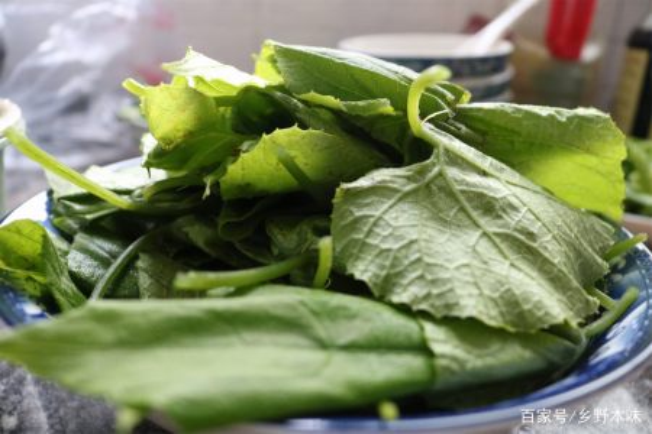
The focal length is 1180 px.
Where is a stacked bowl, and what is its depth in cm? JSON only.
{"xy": [445, 54], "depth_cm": 80.7}
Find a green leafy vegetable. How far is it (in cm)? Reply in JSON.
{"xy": [468, 239], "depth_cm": 42.3}
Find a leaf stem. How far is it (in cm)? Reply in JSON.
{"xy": [84, 181], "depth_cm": 45.4}
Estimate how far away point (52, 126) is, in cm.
88.9
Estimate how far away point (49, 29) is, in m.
0.944
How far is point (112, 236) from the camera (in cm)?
48.8
